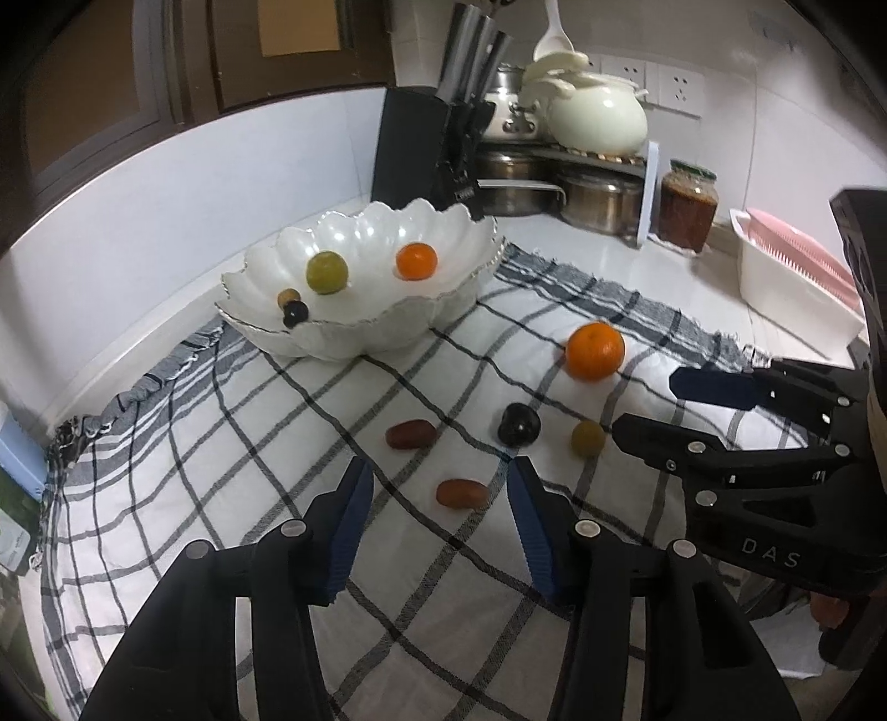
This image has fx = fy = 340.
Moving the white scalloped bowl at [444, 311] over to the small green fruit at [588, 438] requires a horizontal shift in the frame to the right.
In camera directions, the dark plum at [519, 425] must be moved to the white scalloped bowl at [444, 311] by 1.7 inches left, 3.1 inches up and 2.2 inches forward.
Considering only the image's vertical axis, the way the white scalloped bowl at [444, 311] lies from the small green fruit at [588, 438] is up.
